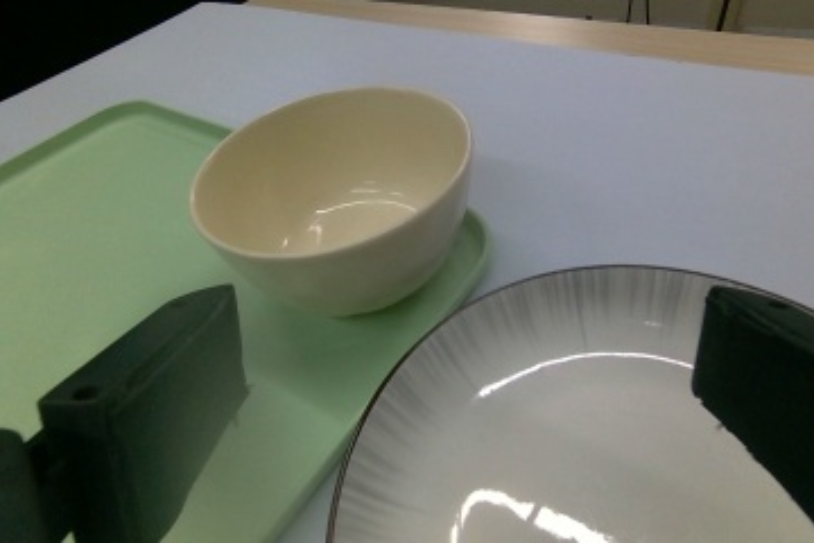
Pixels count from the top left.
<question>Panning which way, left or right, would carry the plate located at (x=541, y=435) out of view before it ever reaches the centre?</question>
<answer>left</answer>
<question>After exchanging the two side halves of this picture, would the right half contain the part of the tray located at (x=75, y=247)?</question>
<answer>yes</answer>
